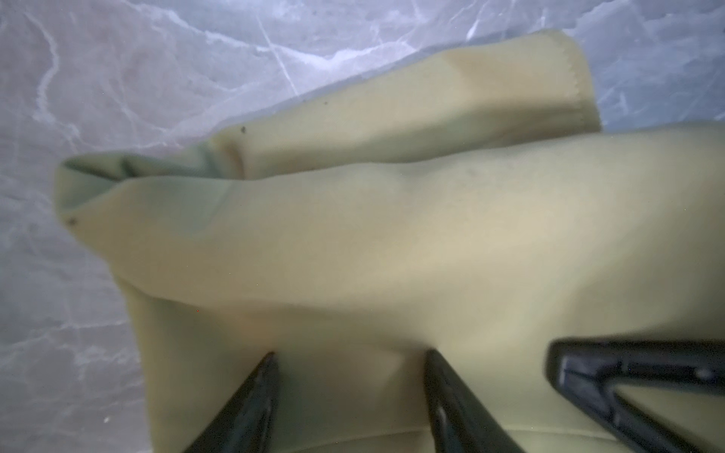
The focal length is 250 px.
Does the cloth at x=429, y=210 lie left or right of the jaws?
right
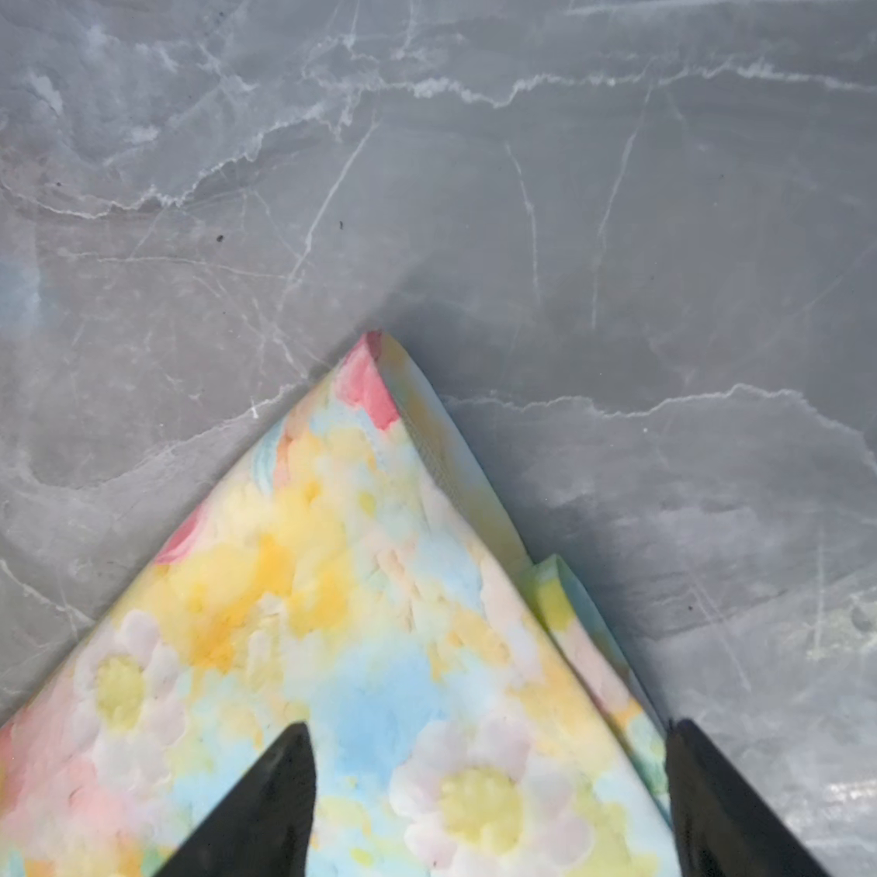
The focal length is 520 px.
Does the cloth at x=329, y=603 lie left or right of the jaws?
left
